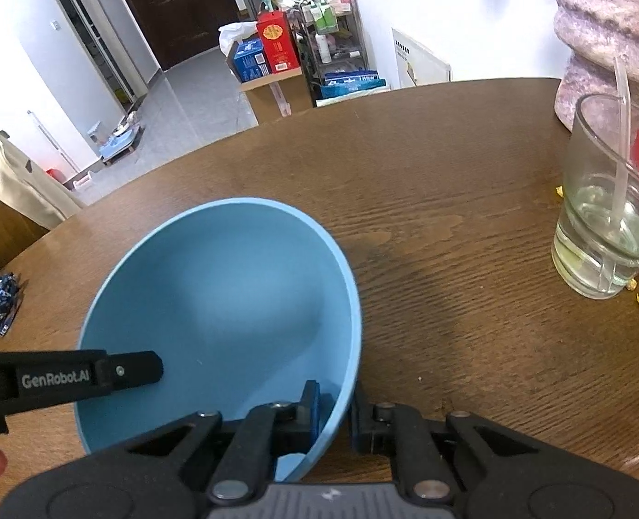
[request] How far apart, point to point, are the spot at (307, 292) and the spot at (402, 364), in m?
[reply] ~0.068 m
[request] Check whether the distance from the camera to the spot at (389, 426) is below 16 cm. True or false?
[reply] true
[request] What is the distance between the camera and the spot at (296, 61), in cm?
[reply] ~143.2 cm
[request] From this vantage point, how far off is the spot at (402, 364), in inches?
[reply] ~7.1 in
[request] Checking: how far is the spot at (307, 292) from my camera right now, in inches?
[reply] ~6.7 in
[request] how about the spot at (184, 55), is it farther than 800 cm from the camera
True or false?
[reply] false
